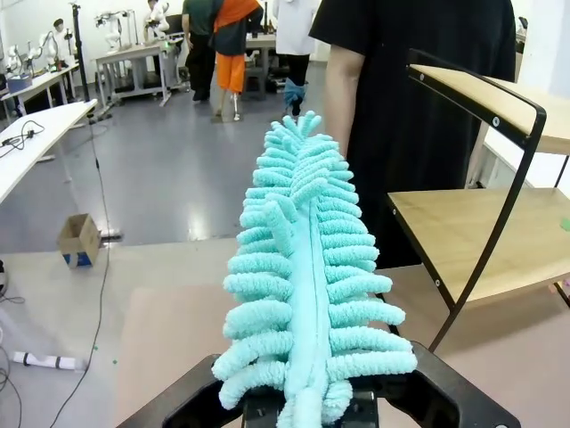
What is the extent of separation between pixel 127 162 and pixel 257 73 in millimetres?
2255

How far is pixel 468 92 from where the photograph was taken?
23.6 cm

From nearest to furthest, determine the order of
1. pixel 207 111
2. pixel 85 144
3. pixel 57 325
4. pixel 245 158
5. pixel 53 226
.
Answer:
pixel 57 325, pixel 53 226, pixel 245 158, pixel 85 144, pixel 207 111

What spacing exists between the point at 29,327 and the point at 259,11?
10.953ft

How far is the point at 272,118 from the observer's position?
11.132 feet

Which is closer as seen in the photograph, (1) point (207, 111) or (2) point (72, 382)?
(2) point (72, 382)

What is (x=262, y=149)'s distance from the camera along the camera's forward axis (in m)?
2.797

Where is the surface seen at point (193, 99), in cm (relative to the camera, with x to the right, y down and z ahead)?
(-132.5, -176.0, 397.0)

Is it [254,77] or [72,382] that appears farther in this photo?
[254,77]

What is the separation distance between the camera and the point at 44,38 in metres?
3.120

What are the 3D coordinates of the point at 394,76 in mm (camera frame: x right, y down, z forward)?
(199, -297, 554)

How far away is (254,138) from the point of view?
2.962 meters

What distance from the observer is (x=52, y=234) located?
1.899 m

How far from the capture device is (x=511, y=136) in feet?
0.621

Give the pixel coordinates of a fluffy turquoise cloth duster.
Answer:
(307, 295)

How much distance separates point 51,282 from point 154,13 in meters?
3.687

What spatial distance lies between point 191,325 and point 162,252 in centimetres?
149.2

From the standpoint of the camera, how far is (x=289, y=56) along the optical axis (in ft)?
9.675
